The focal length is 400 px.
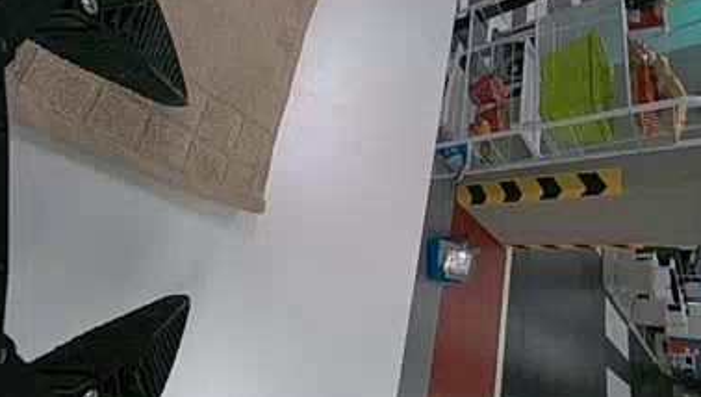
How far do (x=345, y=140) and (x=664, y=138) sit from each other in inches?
55.99

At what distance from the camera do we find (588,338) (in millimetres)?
4508

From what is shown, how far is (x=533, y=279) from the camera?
3256 millimetres

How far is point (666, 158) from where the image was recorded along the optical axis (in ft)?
5.654

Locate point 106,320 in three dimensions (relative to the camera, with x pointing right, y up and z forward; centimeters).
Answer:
(-12.7, -6.3, 20.5)

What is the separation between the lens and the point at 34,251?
0.611 feet

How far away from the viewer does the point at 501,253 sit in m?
2.797

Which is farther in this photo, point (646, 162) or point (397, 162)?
point (646, 162)

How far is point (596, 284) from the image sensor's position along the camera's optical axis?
5064 mm

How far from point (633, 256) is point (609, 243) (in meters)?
4.301

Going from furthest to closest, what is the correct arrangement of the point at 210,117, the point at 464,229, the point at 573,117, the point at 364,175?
1. the point at 464,229
2. the point at 573,117
3. the point at 364,175
4. the point at 210,117

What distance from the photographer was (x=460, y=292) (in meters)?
2.273

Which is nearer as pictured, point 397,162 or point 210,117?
point 210,117

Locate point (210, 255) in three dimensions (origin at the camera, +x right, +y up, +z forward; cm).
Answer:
(-8.9, -3.6, 25.4)

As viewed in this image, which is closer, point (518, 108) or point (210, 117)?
point (210, 117)

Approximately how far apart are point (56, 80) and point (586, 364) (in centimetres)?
528.7

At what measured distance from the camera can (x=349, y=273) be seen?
0.352m

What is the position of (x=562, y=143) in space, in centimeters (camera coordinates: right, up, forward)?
(77.1, 19.9, 146.6)

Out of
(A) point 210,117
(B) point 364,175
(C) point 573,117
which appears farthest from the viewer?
(C) point 573,117

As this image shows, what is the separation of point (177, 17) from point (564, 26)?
2.030m

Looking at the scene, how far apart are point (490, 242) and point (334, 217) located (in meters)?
2.513

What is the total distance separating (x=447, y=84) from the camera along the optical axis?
2065 millimetres

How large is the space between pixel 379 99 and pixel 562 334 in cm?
408.0
